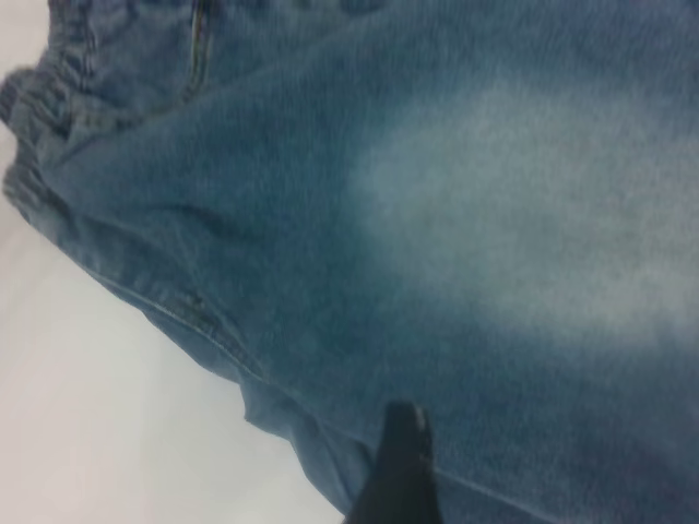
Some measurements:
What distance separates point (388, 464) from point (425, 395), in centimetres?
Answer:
17.4 cm
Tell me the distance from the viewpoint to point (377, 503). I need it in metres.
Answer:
0.091 m
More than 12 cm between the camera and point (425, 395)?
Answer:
yes
